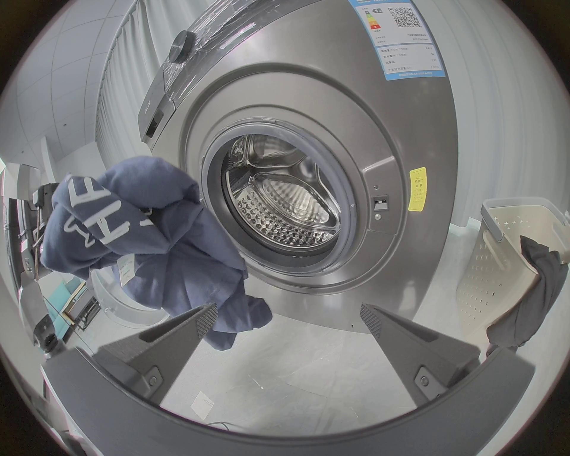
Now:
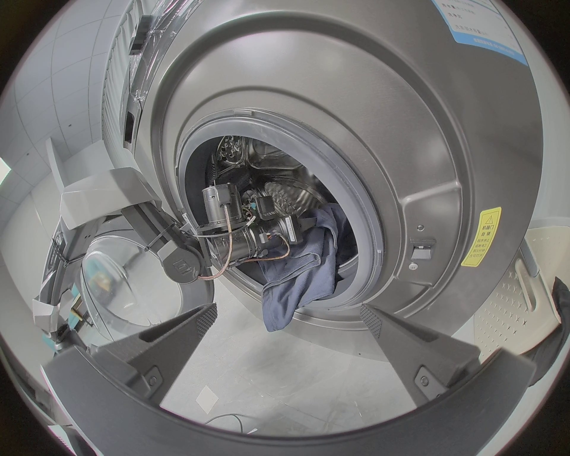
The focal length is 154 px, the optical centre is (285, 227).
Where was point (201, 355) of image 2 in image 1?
[200, 346]
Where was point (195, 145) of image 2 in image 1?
[224, 139]
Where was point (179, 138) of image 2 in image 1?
[207, 133]
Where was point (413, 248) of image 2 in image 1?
[374, 203]
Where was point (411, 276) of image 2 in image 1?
[378, 226]
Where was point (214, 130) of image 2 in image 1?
[243, 129]
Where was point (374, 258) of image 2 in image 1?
[350, 212]
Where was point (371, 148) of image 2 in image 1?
[341, 141]
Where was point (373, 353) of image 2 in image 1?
[364, 325]
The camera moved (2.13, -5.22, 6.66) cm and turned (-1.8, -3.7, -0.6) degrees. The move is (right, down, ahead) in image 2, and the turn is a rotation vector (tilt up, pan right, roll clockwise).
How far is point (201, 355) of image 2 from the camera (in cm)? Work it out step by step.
In image 1: (200, 346)
Lens distortion: too large to triangulate
Depth ≈ 51.7 cm
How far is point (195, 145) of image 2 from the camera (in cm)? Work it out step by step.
In image 1: (224, 139)
Lens distortion: too large to triangulate
Depth ≈ 14.5 cm
